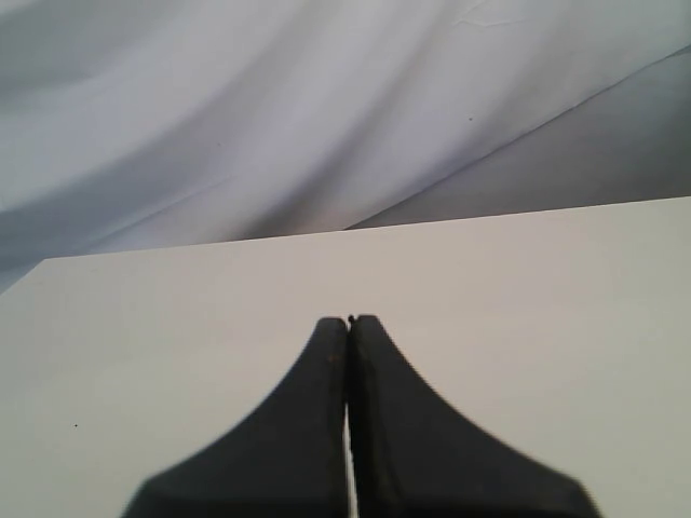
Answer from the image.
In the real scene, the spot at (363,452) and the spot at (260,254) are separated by 601 millimeters, point to point.
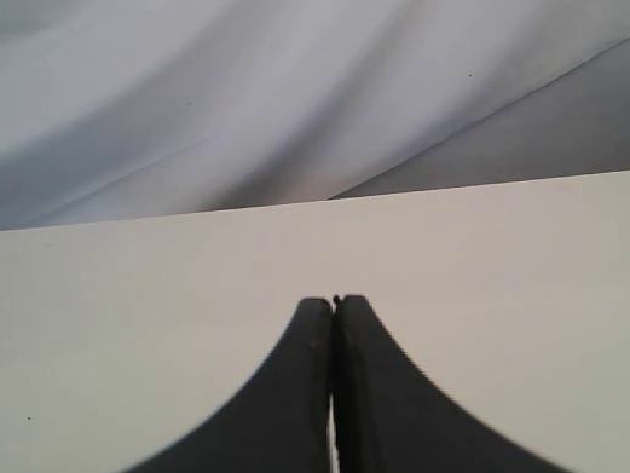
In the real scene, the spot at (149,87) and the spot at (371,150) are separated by 364 millimeters, point to point.
